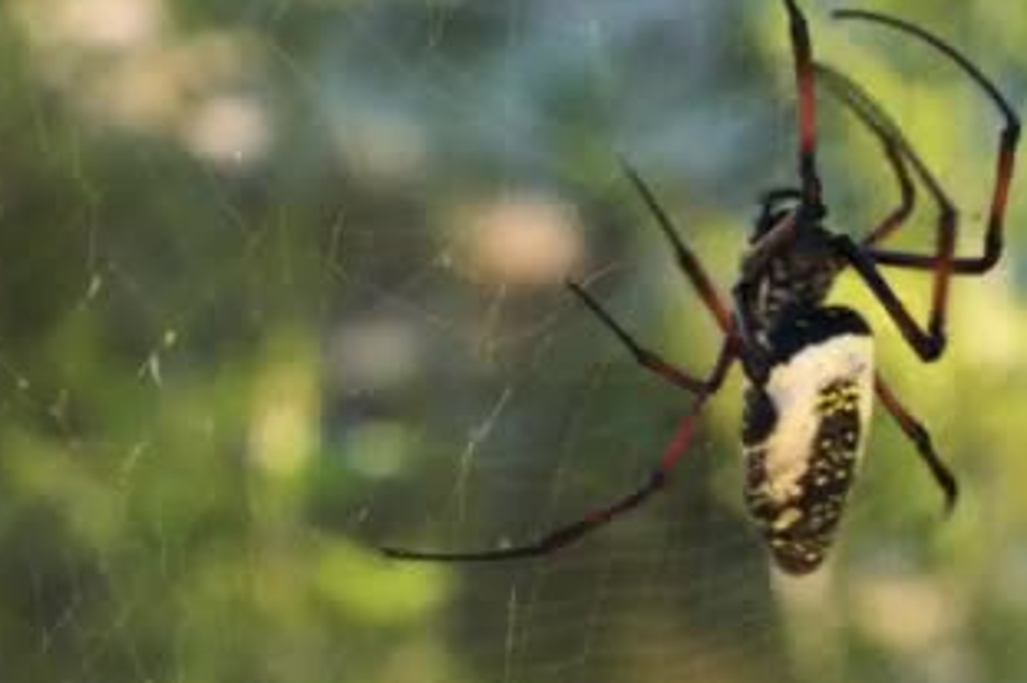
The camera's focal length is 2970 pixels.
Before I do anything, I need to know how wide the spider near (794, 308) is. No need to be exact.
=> The physical width of the spider near (794, 308) comes out to 40 mm.
